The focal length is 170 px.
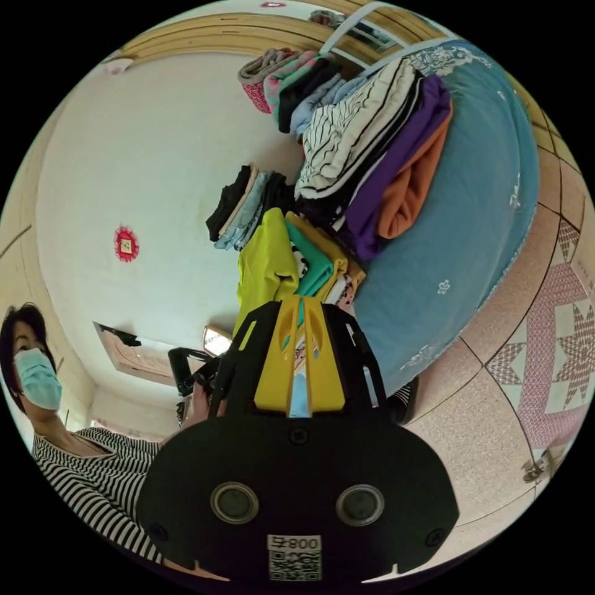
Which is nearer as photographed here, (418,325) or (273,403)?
(273,403)

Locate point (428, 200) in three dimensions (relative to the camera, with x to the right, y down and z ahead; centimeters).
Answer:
(19.1, -15.0, 19.1)

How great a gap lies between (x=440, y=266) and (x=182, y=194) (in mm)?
1435

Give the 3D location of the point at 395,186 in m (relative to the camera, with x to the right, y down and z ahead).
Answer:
(0.128, -0.156, 0.185)

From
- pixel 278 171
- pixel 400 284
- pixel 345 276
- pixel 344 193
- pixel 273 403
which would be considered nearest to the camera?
pixel 273 403

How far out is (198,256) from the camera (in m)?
1.204

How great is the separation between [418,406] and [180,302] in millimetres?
1898

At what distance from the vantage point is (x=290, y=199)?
708 millimetres

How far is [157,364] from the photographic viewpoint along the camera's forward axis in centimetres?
194.9

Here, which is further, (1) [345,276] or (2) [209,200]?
(2) [209,200]

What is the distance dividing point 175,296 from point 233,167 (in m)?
1.184

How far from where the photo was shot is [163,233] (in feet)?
3.360

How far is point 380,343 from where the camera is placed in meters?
0.303

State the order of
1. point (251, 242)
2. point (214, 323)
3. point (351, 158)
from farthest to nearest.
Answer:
1. point (214, 323)
2. point (251, 242)
3. point (351, 158)

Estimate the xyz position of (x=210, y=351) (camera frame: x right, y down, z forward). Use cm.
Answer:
(-99.8, 55.2, 173.0)

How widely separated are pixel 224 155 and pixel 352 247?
117.3 cm

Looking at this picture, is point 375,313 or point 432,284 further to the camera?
point 375,313

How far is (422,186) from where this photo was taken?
0.182 metres

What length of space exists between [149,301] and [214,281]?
75.6cm

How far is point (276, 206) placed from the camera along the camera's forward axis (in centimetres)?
73.8

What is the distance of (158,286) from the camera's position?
1.246 m

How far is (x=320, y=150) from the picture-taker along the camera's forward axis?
206 millimetres

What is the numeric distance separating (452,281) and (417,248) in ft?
0.290
